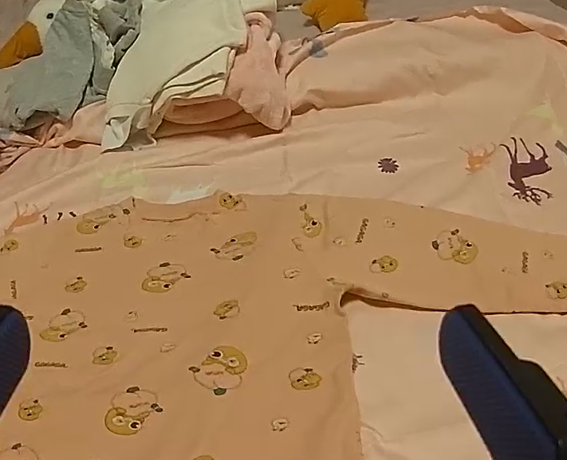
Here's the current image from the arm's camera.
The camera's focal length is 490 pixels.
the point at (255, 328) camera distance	426 millimeters
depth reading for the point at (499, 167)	565 millimeters
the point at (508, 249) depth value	468 millimeters
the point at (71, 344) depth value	427 millimeters
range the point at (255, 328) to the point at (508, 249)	266 millimeters
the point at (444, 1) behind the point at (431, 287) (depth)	450 millimeters
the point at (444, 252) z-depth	474 millimeters
